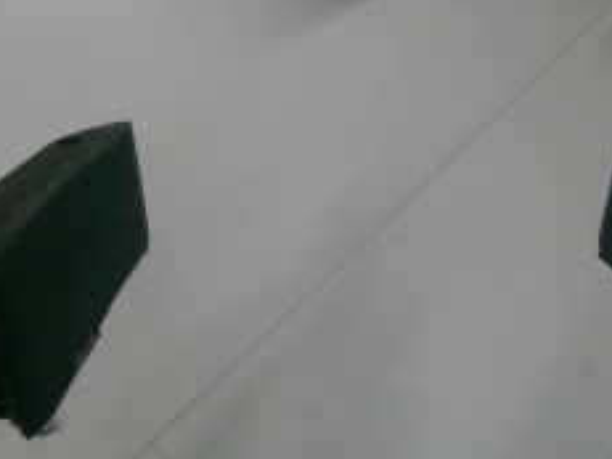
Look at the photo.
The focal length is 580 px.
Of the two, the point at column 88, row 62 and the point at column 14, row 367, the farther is the point at column 88, row 62.
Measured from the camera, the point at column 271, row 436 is 6.1 inches away.
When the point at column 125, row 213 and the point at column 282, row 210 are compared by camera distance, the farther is the point at column 282, row 210.
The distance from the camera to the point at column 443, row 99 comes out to 8.7 inches.
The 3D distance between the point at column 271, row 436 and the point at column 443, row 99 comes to 5.5 inches.
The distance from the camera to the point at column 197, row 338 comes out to 6.6 inches.
